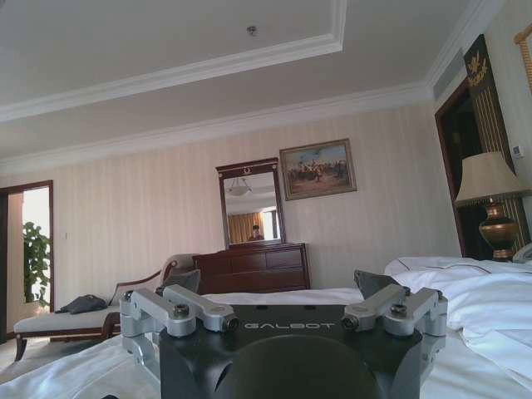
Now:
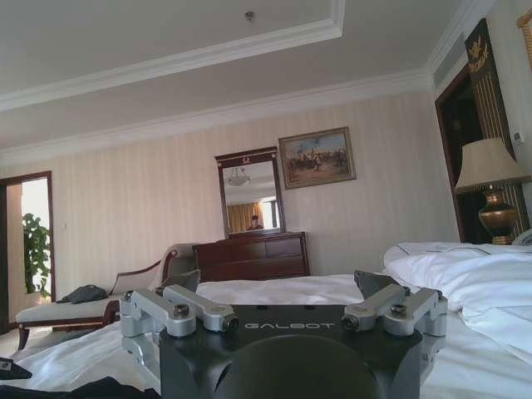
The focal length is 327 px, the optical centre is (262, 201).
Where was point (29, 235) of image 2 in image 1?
[29, 244]
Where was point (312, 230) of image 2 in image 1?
[312, 242]
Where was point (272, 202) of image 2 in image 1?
[272, 212]
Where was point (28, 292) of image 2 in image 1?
[27, 301]
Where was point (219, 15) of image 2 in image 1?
[221, 29]
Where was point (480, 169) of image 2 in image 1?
[480, 182]
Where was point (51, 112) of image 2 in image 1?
[54, 122]
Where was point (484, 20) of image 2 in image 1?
[482, 36]
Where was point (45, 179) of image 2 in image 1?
[46, 188]
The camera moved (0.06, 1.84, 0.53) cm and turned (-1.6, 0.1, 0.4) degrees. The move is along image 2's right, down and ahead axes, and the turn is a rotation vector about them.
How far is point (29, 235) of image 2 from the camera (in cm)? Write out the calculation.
Same point in image 1: (29, 244)
Lens distortion: small
With the camera's turn undone = (29, 244) rotated by (1.6, -0.1, -0.4) degrees = (29, 236)
Shift in y = 236 - 235 = 1 px, too small to triangulate
Estimated depth ≈ 448.9 cm
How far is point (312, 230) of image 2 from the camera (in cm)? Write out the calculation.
Same point in image 1: (312, 242)
Lens distortion: small
With the camera's turn undone = (312, 242) rotated by (1.6, -0.1, -0.4) degrees = (312, 232)
Shift in y = 232 - 230 = 2 px, too small to triangulate
Estimated depth ≈ 356.7 cm
